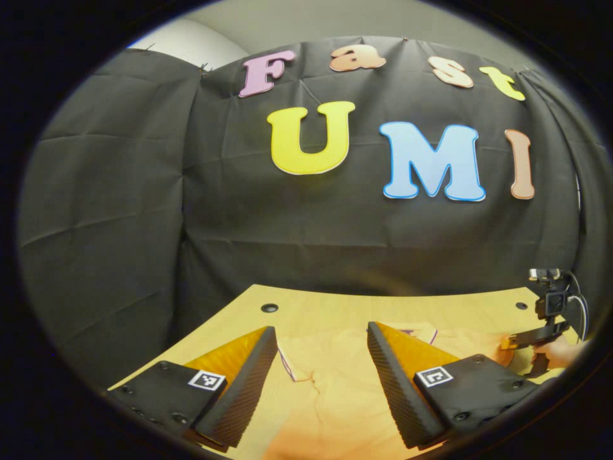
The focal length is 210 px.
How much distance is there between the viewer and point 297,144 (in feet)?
2.534

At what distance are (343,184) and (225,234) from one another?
58.6 cm

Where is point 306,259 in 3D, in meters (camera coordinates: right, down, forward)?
(-0.002, 0.130, 0.798)

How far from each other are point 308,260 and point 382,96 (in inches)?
33.33

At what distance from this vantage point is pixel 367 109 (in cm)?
67.0

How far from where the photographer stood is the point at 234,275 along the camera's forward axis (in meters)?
0.913

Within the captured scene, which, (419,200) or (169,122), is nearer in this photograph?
(419,200)

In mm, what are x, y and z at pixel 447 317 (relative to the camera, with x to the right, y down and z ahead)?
(418, 297, 448)

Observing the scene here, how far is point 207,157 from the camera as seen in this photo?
0.919 meters

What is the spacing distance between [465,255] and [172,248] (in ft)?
4.413

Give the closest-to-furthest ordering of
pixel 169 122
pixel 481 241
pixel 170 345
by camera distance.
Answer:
pixel 481 241, pixel 170 345, pixel 169 122

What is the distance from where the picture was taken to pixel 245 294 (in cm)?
71.6

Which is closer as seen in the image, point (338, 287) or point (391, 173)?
point (391, 173)

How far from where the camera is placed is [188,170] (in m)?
0.963

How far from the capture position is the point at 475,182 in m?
0.542

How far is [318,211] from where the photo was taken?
0.767 m

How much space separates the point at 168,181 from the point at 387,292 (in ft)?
4.054
